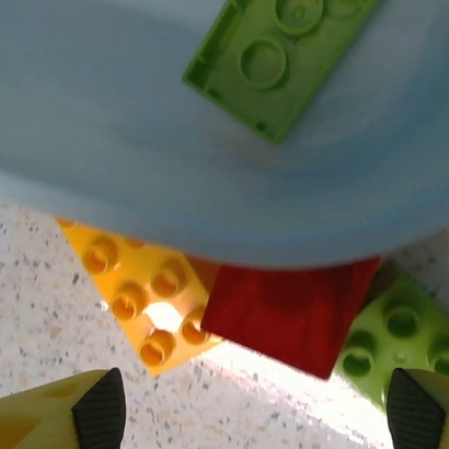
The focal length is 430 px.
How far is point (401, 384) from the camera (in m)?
0.09
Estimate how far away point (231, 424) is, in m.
0.15
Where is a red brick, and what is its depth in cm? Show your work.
Position in the image: (291, 310)
Edge pixels: (222, 265), (353, 319)
Size in pixels = √((353 − 222)² + (319 − 265)²) = 142 px
Actual size ≈ 3.1 cm
Distance = focal length × actual size / size in pixels = 430 × 3.1 / 142 = 9.4 cm
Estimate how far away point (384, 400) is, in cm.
11.6
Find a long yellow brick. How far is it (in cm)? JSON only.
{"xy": [133, 283], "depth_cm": 12.7}
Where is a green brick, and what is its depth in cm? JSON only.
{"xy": [407, 336], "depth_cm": 11.0}
